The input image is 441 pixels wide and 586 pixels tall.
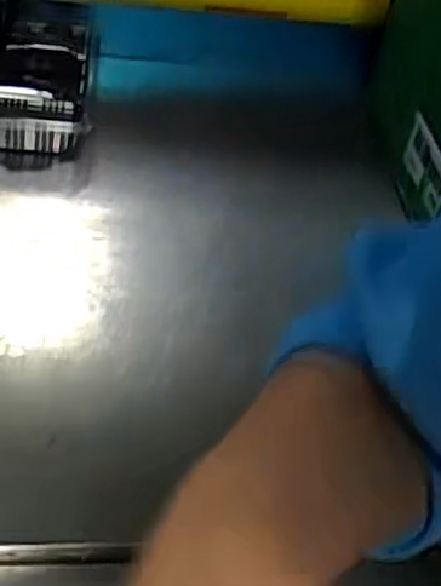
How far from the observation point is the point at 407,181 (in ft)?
2.67

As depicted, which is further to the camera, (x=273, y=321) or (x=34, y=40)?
(x=34, y=40)

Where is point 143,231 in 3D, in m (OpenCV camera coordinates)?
(-0.065, -0.052, 0.738)

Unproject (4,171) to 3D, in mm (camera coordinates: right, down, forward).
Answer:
(-190, -107, 753)

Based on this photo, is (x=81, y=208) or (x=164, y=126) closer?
(x=81, y=208)

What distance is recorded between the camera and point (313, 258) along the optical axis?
29.90 inches

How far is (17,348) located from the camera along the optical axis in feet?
2.05

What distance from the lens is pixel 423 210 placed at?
786mm

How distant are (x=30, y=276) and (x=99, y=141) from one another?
0.611 ft

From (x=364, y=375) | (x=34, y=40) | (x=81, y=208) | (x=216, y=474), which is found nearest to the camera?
(x=216, y=474)

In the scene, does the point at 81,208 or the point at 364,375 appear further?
the point at 81,208

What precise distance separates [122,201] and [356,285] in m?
0.42

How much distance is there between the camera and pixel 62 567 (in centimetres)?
52.2

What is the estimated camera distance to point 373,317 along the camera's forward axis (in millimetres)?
342

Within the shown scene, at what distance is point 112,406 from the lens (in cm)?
61.9

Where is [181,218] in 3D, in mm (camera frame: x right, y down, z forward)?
(-35, -66, 772)

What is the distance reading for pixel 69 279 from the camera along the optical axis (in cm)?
67.5

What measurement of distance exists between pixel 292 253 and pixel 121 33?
0.33 meters

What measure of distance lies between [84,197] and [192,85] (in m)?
0.25

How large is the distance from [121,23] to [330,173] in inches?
10.75

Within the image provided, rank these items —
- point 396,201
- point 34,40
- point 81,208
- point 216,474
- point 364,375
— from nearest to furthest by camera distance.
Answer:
point 216,474, point 364,375, point 81,208, point 396,201, point 34,40

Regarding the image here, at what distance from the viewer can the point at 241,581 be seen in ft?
0.64

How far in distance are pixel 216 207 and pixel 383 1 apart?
36.7 cm
